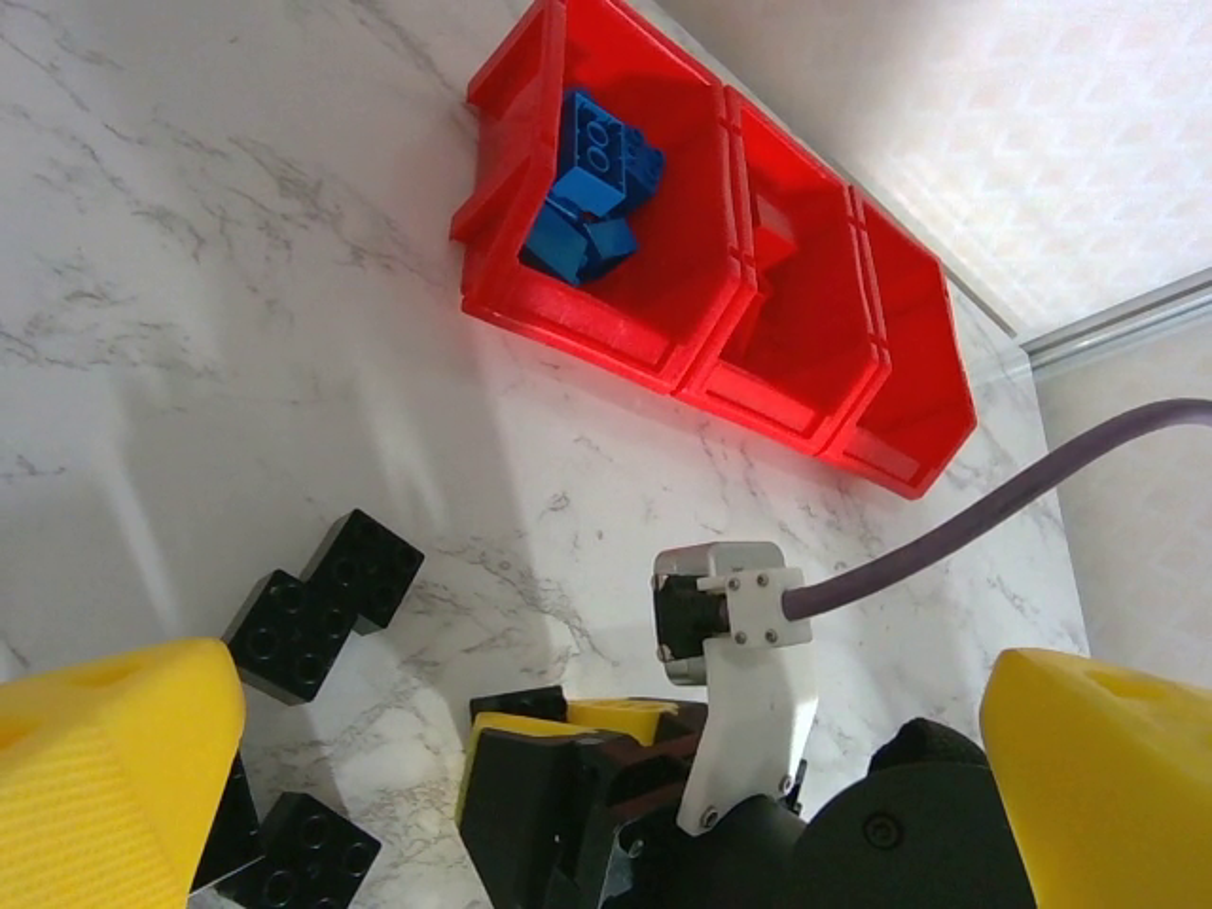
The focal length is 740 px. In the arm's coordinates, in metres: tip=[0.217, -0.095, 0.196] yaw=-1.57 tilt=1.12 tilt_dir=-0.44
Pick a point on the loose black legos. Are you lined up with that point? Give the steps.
Loose black legos: pixel (322, 603)
Where the gripper would land if lowered vertically: (207, 737)
Gap right in the picture ≈ 0.021 m
Gap up in the picture ≈ 0.041 m
Picture right, in the arm's axes = (cos(yaw), sin(yaw)) = (cos(-1.57), sin(-1.57)) = (0.001, -1.000)
Picture up, in the arm's axes = (-sin(yaw), cos(yaw)) = (1.000, 0.001)
Move = gap right × picture right + gap up × picture up = 0.021 × (0.001, -1.000) + 0.041 × (1.000, 0.001) = (0.041, -0.021) m
Goal = tip + move = (0.217, -0.095) + (0.041, -0.021) = (0.258, -0.116) m
Distance to move = √(0.041² + (-0.021)²) = 0.046 m
Lined up (within 0.02 m)? 0.046 ≥ 0.02, so no
